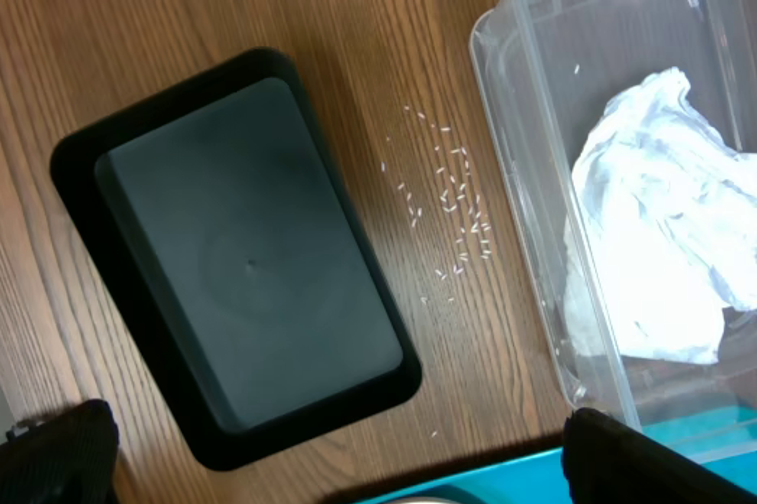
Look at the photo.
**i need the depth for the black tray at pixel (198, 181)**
Approx. 36.4cm

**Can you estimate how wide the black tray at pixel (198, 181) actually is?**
Approx. 19.2cm

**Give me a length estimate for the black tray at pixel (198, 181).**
Approx. 28.5cm

